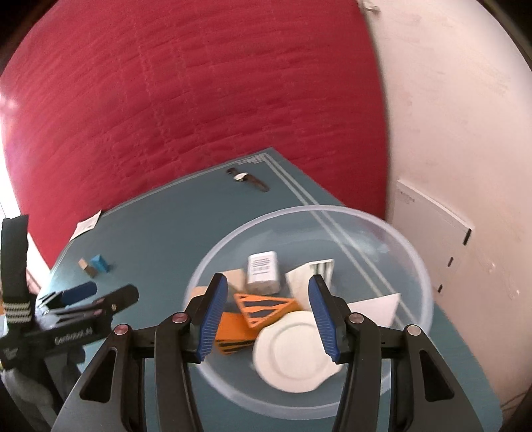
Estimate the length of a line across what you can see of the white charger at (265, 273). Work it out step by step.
Actual size ≈ 3.2 cm
Opposite edges: (246, 273), (279, 273)
Size in the image = 279 - 246 = 33 px
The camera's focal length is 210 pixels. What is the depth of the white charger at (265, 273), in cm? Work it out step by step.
Depth = focal length · actual size / size in the image = 210 · 3.2 / 33 = 20.4 cm
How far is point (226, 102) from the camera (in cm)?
51.0
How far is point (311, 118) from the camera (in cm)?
58.3
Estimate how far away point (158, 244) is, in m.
0.324
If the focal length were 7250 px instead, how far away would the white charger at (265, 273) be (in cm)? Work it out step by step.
Depth = focal length · actual size / size in the image = 7250 · 3.2 / 33 = 703.0 cm
